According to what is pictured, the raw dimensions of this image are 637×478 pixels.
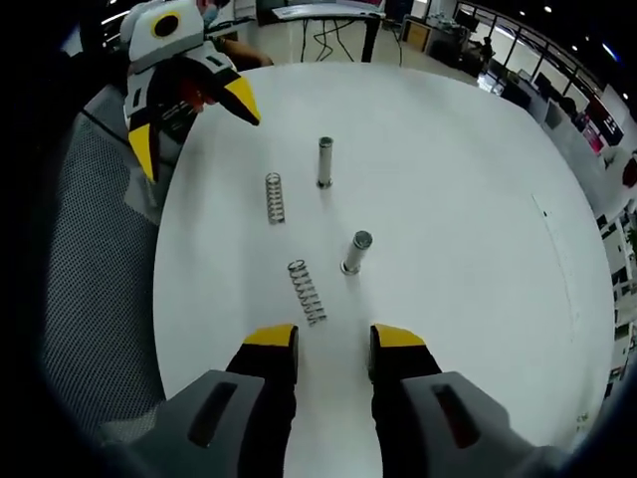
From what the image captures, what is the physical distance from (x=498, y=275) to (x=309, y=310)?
0.698ft

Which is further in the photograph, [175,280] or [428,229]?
[428,229]

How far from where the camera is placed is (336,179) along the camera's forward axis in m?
0.222

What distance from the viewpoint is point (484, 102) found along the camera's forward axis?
40.9 cm

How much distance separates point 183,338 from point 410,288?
0.212 meters

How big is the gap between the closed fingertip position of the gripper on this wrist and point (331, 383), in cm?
5.6

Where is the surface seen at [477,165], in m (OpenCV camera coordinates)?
(0.236, -0.111, 0.258)

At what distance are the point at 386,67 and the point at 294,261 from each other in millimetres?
554

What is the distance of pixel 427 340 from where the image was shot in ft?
0.504

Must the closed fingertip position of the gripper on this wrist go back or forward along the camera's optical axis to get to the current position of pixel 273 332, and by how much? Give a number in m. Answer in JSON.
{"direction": "back", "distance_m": 0.026}

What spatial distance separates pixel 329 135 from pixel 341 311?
0.700 feet

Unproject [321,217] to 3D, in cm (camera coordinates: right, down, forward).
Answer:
(-0.5, -1.8, 20.1)

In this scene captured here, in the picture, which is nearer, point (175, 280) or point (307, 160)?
point (175, 280)

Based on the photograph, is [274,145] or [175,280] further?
[274,145]

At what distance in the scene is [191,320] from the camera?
15.0cm

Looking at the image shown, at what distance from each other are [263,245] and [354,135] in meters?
0.186

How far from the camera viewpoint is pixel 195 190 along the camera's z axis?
210 mm

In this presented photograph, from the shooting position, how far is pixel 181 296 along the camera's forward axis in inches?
6.25

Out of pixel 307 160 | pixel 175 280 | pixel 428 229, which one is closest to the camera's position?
pixel 175 280

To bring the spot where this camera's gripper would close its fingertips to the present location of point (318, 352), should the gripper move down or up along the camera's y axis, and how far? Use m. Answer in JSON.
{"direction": "down", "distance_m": 0.029}

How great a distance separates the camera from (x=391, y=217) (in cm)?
20.5

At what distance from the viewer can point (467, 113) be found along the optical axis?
341mm

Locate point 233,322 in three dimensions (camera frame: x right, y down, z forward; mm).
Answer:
(-79, 72, 154)

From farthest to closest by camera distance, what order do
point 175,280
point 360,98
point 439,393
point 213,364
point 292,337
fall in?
1. point 360,98
2. point 175,280
3. point 213,364
4. point 292,337
5. point 439,393

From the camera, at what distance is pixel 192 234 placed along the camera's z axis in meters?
0.186

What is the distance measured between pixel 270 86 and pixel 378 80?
0.758 feet

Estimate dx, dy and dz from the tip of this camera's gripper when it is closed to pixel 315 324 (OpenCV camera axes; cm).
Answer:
(-1.4, 0.8, 3.3)
